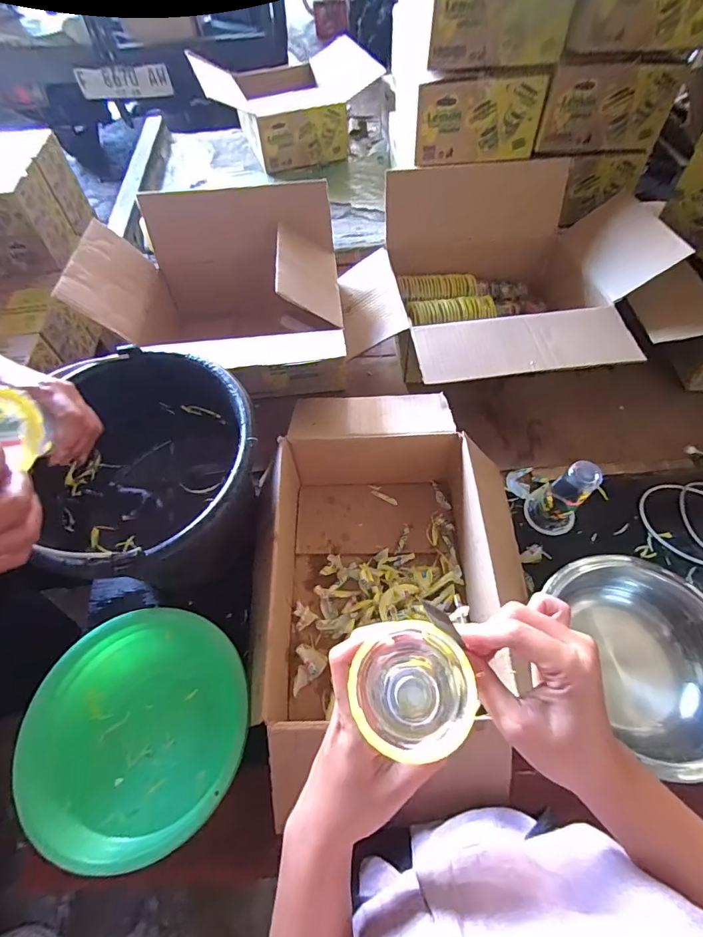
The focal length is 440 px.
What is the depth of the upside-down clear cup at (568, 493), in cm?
60.9
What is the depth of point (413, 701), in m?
0.272
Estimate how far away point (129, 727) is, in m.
0.446
